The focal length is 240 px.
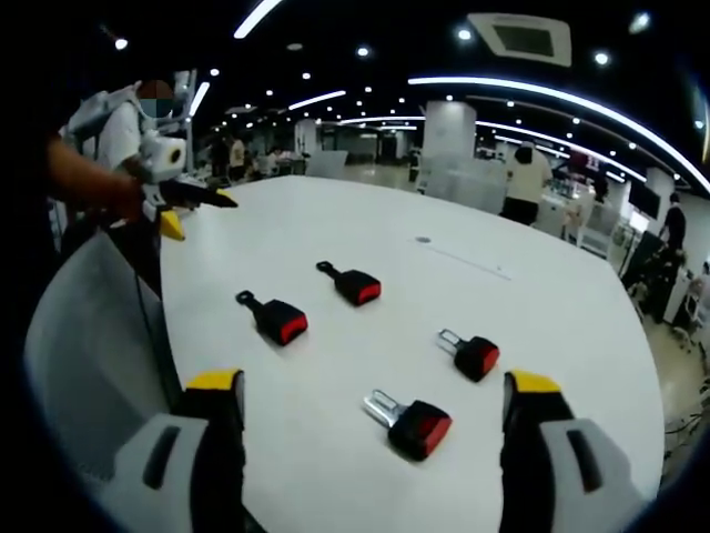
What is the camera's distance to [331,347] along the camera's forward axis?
0.939 ft

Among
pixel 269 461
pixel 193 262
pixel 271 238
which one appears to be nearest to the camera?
pixel 269 461

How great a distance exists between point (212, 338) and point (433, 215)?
2.640ft

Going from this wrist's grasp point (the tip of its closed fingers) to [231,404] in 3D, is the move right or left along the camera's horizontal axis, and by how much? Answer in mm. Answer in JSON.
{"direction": "left", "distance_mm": 56}

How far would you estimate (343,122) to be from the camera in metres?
5.776

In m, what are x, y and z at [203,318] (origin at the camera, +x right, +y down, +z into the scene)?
(-0.259, 0.074, 0.308)

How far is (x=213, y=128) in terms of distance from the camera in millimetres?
4350

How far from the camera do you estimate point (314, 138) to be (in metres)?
5.840

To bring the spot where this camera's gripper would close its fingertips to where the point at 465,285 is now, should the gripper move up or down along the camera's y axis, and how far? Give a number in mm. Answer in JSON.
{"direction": "up", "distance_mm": 35}

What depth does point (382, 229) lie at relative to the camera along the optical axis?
0.674m

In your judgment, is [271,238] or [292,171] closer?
[271,238]

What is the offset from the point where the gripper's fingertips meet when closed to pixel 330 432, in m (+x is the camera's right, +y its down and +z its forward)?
(-0.037, 0.093, 0.061)

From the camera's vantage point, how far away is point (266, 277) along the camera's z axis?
0.423 metres

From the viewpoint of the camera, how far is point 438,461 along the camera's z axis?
0.514ft

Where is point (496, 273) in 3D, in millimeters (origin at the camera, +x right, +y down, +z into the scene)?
(300, 4, 471)

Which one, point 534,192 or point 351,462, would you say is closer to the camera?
point 351,462

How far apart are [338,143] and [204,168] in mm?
3740

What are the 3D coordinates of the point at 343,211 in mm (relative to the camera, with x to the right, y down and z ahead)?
(-75, -220, 831)

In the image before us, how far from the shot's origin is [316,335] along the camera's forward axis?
30.2cm

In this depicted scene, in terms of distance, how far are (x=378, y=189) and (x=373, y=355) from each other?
1.135 meters

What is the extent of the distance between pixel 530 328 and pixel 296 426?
374 mm

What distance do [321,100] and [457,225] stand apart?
21.818 feet

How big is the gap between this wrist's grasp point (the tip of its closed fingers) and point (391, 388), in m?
0.132

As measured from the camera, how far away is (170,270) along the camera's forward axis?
1.403 ft

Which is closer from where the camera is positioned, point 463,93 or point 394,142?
point 463,93

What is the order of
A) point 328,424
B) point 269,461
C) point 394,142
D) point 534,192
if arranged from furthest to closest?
point 394,142, point 534,192, point 328,424, point 269,461

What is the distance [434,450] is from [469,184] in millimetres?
1326
